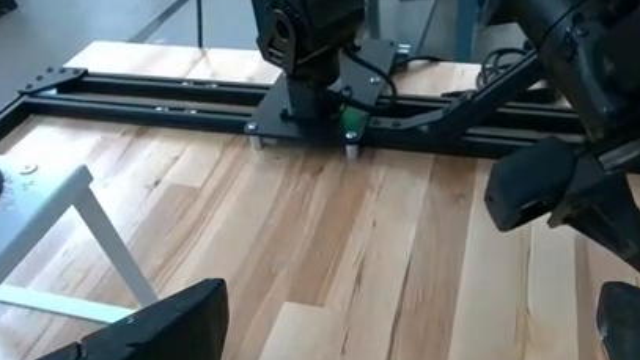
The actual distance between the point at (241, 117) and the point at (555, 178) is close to 41 centimetres.
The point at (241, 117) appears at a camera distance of 59 centimetres.
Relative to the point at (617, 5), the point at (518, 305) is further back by 12 centimetres.
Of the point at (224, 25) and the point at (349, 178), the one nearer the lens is the point at (349, 178).
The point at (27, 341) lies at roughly 41 centimetres from the camera.
